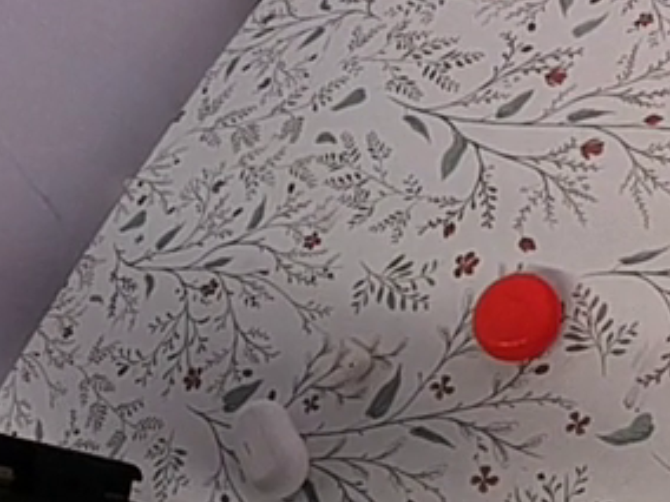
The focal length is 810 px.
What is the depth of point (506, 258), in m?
0.46
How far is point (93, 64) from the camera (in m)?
0.77
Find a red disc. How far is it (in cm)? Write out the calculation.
Pixel: (515, 321)
Opposite edges: (485, 350), (550, 285)
Size in pixels = √((550 − 485)² + (350 − 285)²) = 92 px
Real size ≈ 4.9 cm
Distance from the camera = focal length × real size ÷ size in pixels = 810 × 4.9 ÷ 92 = 43.1 cm
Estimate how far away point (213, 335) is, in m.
0.56
